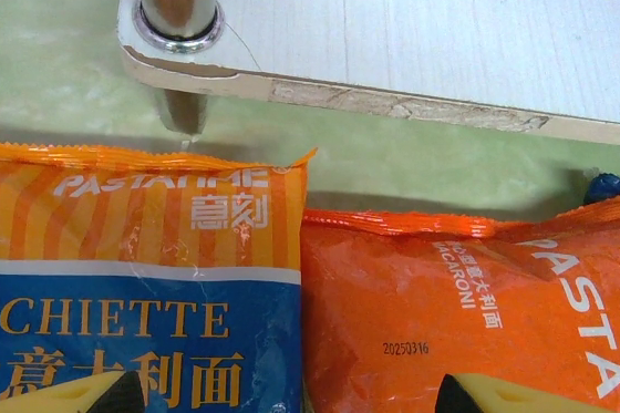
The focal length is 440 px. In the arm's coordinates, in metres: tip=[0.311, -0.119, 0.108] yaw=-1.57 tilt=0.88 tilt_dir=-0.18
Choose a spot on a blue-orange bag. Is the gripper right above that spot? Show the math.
Blue-orange bag: pixel (97, 297)
Where the gripper would land: (259, 373)
Error right in the picture ~ -0.052 m
Error up in the picture ~ 0.022 m
Picture right, in the arm's axes = (cos(yaw), sin(yaw)) = (cos(-1.57), sin(-1.57)) = (0.001, -1.000)
Picture up, in the arm's axes = (-sin(yaw), cos(yaw)) = (1.000, 0.001)
Move = error right * picture right + error up * picture up = -0.052 * (0.001, -1.000) + 0.022 * (1.000, 0.001) = (0.022, 0.052) m
Goal = tip + move = (0.311, -0.119) + (0.022, 0.052) = (0.333, -0.067) m
Length of the move = sqrt(0.022**2 + 0.052**2) = 0.056 m
Lined up (within 0.02 m)? 0.056 >= 0.02, so no
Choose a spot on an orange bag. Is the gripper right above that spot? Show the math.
Orange bag: pixel (430, 308)
Where the gripper would land: (259, 373)
Error right in the picture ~ 0.062 m
Error up in the picture ~ 0.024 m
Picture right, in the arm's axes = (cos(yaw), sin(yaw)) = (cos(-1.57), sin(-1.57)) = (0.001, -1.000)
Picture up, in the arm's axes = (-sin(yaw), cos(yaw)) = (1.000, 0.001)
Move = error right * picture right + error up * picture up = 0.062 * (0.001, -1.000) + 0.024 * (1.000, 0.001) = (0.024, -0.062) m
Goal = tip + move = (0.311, -0.119) + (0.024, -0.062) = (0.335, -0.181) m
Length of the move = sqrt(0.024**2 + (-0.062)**2) = 0.066 m
Lined up (within 0.02 m)? 0.066 >= 0.02, so no
